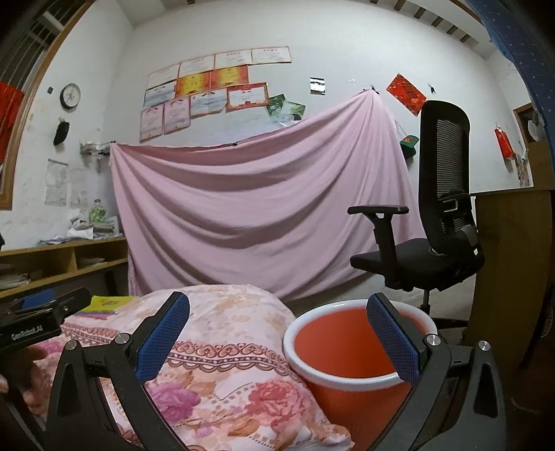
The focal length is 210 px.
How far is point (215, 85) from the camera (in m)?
1.19
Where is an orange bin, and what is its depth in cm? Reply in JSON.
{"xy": [332, 346], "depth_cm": 42.4}
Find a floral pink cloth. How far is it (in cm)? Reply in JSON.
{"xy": [226, 389], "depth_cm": 18.3}
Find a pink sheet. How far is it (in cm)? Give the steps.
Pixel: (257, 212)
Edge pixels: (251, 138), (285, 300)
Span in pixels = √((285 - 251)² + (300 - 138)²) = 166 px
Real span ≈ 93.7 cm
Distance = focal length × real span / span in pixels = 210 × 93.7 / 166 = 118.5 cm
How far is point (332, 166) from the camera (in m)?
1.18
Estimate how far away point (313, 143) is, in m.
1.19
